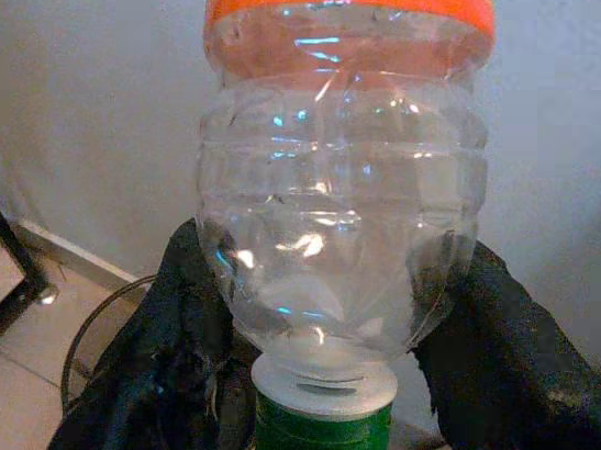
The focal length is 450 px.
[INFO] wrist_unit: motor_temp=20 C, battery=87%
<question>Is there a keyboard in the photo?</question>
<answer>No, there is no keyboard in view.</answer>
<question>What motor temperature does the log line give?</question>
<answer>20 C</answer>
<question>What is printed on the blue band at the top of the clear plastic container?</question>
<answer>The band at the top of the container is orange, not blue, and no printing can be seen on it.</answer>
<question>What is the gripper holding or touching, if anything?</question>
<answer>The two dark fingers are on either side of a clear plastic bottle and appear to be gripping it.</answer>
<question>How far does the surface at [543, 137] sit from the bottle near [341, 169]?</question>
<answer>About 27.2 centimetres.</answer>
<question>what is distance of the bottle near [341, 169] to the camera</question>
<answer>About 6.9 centimetres.</answer>
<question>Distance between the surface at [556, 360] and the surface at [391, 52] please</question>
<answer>About 4.9 centimetres.</answer>
